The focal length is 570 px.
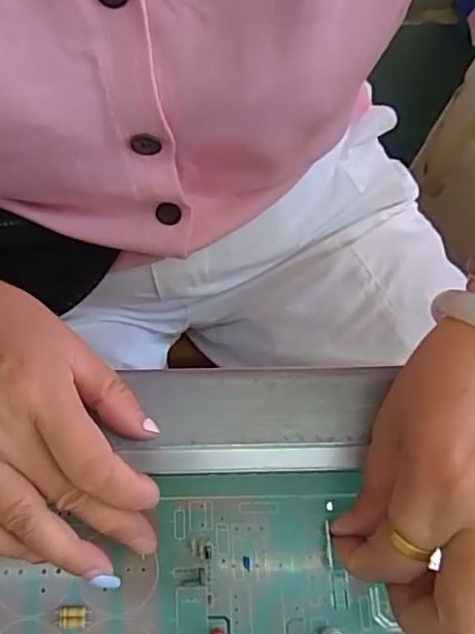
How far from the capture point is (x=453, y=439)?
0.681 feet

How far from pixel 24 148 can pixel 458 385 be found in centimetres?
21.4

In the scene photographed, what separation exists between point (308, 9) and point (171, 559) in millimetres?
229

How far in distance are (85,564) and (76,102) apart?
19.5cm

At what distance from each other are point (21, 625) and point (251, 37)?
260 millimetres

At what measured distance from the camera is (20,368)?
209 millimetres

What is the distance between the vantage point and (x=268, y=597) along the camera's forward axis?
243 millimetres

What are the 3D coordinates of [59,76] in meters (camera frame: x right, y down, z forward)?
(-0.077, -0.101, 0.242)

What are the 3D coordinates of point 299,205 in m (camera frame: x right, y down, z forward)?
(0.041, -0.077, 0.416)

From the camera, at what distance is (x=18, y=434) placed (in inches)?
8.11

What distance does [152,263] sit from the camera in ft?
1.239

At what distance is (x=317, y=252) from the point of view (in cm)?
46.8

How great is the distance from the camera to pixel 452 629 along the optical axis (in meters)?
0.193

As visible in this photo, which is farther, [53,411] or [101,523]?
[101,523]

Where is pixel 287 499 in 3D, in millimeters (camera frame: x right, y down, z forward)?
(21, 82, 256)

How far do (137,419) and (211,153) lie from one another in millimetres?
149

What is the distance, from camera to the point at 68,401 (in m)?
0.211

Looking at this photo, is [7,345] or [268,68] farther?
[268,68]

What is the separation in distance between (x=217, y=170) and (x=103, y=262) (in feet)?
0.318

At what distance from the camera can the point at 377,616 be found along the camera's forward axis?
0.244 metres
